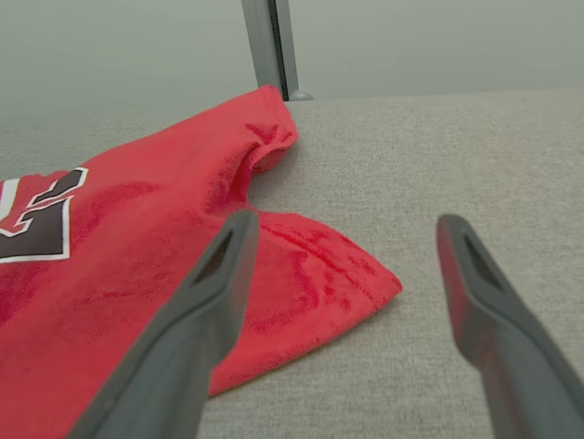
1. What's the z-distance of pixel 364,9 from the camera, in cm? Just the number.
61.7
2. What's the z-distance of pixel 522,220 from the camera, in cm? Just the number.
24.7
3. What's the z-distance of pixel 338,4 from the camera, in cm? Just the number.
61.8
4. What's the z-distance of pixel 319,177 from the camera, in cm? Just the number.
30.4
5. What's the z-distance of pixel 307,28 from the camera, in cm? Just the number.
64.7
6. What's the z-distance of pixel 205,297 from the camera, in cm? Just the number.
8.4
